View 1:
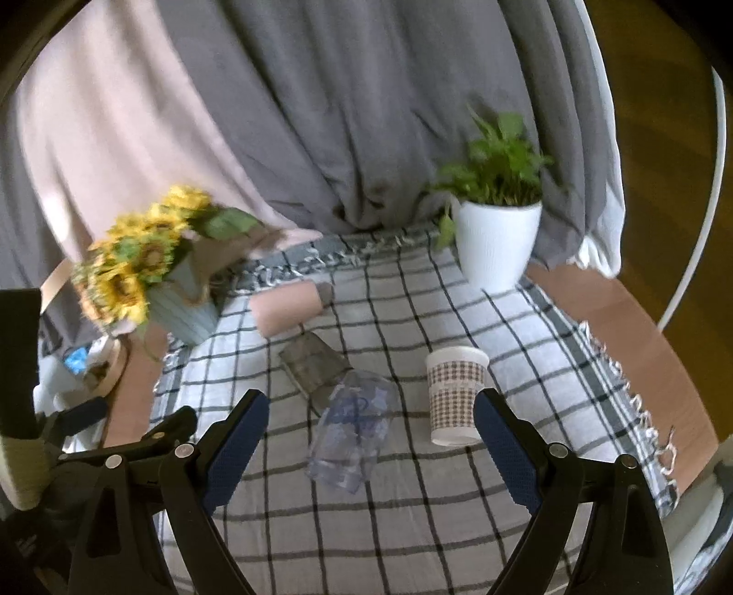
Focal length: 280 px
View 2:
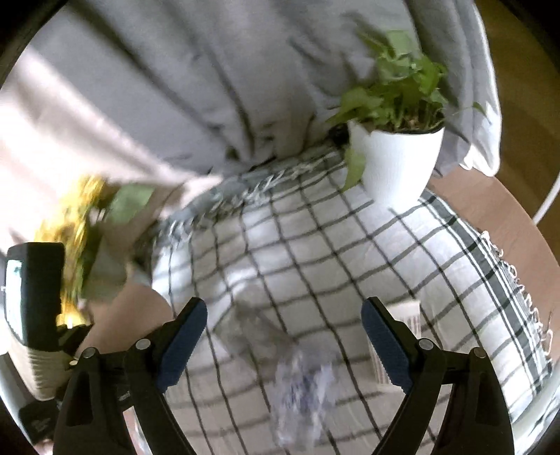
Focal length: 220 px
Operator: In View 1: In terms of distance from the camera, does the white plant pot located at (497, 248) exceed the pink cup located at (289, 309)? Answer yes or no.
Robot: no
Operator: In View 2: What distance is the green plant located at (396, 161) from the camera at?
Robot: 23.1 centimetres
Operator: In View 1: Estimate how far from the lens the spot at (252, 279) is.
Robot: 54.3 centimetres
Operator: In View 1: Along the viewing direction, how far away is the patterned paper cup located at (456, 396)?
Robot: 25.7 centimetres
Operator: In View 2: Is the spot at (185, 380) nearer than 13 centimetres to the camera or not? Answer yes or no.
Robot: no
